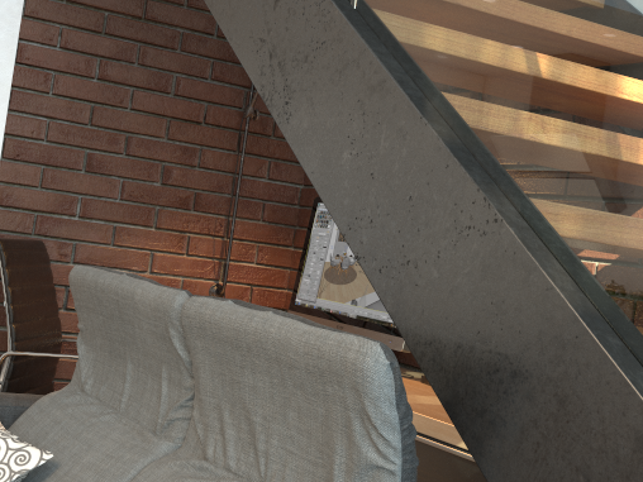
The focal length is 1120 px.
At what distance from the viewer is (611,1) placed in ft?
4.90

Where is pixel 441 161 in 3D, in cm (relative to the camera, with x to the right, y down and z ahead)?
(18, -12, 169)

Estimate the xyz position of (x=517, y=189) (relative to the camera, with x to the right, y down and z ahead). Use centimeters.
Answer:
(28, -7, 161)

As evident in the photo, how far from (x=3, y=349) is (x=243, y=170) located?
112 cm

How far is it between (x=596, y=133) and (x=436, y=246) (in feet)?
1.01

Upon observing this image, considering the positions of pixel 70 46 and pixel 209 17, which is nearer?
pixel 70 46

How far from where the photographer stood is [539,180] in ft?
5.16

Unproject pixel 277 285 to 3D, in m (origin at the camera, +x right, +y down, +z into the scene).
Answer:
(-0.17, 0.17, 4.42)

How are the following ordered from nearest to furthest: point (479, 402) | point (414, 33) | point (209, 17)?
point (479, 402) → point (414, 33) → point (209, 17)

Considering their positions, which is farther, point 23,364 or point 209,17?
point 209,17

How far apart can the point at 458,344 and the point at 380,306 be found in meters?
1.96

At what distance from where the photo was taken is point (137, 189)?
409 centimetres

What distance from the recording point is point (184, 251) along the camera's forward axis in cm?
420

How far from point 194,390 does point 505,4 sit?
91 centimetres

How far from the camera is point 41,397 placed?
2643 millimetres

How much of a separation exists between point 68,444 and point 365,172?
90cm

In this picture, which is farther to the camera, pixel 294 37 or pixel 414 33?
pixel 294 37

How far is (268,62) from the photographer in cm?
221

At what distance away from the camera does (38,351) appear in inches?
143

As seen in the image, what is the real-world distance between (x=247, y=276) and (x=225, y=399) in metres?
2.41

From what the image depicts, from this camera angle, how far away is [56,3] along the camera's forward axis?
388 centimetres

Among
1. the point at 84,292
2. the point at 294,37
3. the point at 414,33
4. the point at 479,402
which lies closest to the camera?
the point at 479,402

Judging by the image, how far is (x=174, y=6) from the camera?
411 centimetres
